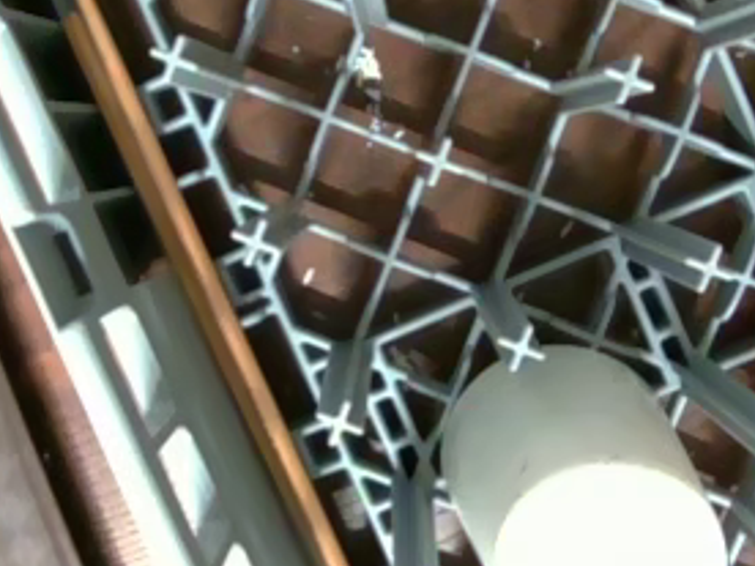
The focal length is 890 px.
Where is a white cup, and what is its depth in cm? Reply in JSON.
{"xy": [592, 529], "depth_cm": 22.0}
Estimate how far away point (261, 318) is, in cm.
32.0
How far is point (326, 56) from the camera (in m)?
0.324
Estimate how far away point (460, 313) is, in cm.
31.7
